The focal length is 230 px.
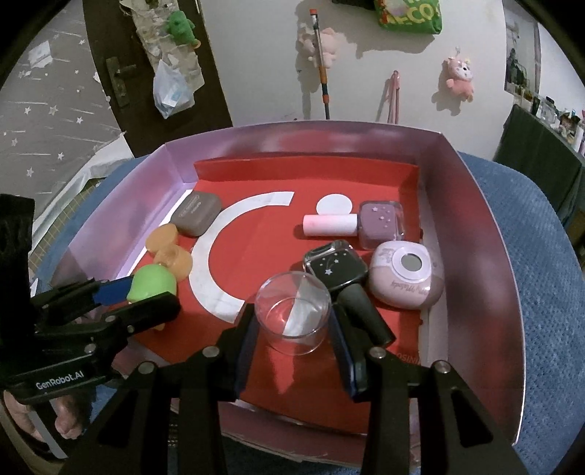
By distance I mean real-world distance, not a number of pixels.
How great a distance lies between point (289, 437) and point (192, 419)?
0.207 ft

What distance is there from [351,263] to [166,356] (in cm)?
14.5

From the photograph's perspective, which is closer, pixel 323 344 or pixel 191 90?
pixel 323 344

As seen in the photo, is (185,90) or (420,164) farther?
(185,90)

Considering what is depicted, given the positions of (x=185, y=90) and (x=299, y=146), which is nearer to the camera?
(x=299, y=146)

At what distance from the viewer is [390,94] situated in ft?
3.010

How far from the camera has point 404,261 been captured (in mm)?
125

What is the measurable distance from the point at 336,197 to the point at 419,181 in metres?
0.084

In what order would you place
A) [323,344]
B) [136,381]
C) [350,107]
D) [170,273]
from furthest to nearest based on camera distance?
[350,107] → [170,273] → [323,344] → [136,381]

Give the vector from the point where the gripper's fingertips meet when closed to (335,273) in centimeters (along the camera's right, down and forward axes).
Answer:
(2.4, -2.5, 0.4)

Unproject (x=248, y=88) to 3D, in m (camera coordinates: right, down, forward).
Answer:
(-0.283, -1.044, 1.120)

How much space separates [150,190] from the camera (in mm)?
230

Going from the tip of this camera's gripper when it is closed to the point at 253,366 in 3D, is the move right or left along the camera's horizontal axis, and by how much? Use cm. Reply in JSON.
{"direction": "left", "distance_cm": 2.5}

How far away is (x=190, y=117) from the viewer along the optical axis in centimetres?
96.9

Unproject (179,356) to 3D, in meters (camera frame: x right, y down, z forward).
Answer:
(-0.080, 0.072, 0.131)

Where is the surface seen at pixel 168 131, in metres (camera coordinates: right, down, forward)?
(-0.614, -0.601, 0.855)

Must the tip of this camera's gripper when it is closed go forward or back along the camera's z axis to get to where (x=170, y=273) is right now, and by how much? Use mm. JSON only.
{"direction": "forward", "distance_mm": 23}

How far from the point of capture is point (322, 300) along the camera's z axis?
10.9cm

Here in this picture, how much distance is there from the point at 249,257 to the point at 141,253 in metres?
0.135

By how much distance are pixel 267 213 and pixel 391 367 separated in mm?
173

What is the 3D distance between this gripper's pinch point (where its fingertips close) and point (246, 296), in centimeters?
4.5

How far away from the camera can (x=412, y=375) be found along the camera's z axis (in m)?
0.063

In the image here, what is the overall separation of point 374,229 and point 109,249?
0.851 feet

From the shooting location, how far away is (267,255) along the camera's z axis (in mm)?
179

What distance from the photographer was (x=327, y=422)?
0.096m

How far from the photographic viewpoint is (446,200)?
0.144 metres

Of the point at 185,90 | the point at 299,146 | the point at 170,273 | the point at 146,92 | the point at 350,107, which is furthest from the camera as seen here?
the point at 350,107
